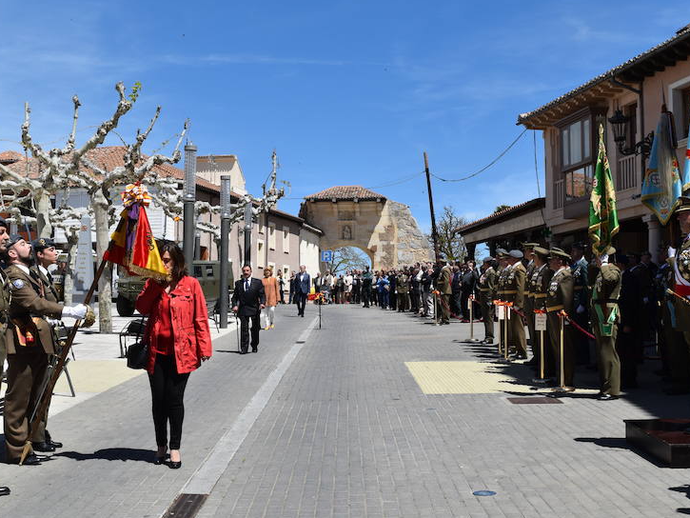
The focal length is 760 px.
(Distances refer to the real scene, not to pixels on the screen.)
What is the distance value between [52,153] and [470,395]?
1319cm

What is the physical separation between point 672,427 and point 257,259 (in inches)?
1893

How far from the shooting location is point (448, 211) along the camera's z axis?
6748 cm

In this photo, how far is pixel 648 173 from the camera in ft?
37.6

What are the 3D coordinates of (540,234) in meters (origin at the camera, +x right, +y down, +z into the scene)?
(7.71, -0.96, 30.31)

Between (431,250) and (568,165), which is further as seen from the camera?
(431,250)

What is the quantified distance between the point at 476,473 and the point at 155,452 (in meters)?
2.82

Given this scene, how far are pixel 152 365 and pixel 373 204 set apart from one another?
5840 cm

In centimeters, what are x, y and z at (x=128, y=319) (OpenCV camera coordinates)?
(-747, 209, 2642)

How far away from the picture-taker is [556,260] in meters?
10.4

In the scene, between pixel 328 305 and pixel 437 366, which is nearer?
pixel 437 366

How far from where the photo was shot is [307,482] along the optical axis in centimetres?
571

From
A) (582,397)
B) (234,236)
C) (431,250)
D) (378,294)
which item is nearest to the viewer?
(582,397)

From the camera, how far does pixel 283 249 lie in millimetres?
59396

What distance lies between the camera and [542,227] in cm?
2908

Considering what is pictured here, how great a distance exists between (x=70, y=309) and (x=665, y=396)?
23.6 ft

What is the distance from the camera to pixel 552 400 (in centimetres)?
943

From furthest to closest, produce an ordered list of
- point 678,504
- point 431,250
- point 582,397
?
point 431,250
point 582,397
point 678,504

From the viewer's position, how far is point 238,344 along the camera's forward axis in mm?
17095

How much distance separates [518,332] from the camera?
45.0 feet

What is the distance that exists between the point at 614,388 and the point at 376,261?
2197 inches

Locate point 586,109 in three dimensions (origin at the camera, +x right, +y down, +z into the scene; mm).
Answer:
(7718, -4757, 24439)

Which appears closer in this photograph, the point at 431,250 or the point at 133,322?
the point at 133,322
